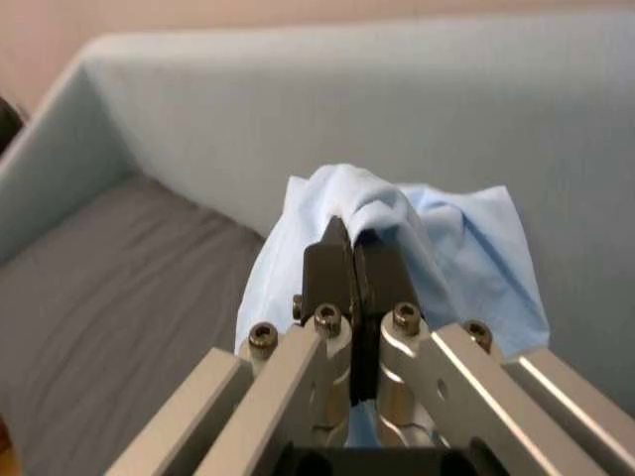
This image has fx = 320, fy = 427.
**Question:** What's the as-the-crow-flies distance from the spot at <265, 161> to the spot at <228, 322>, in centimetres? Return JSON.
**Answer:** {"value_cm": 28.8}

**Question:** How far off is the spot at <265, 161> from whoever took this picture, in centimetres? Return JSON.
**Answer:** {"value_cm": 75.7}

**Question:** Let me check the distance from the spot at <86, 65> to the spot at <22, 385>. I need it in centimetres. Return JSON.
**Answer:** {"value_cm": 84.1}

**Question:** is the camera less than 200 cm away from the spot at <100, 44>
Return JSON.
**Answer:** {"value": true}

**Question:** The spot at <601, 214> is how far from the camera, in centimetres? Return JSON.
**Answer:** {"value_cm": 38.8}

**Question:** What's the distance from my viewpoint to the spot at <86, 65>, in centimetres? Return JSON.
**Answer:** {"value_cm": 112.6}

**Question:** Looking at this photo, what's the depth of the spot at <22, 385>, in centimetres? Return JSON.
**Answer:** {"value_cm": 68.3}

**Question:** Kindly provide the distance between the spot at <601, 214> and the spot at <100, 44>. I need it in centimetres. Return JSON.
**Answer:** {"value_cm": 145.0}

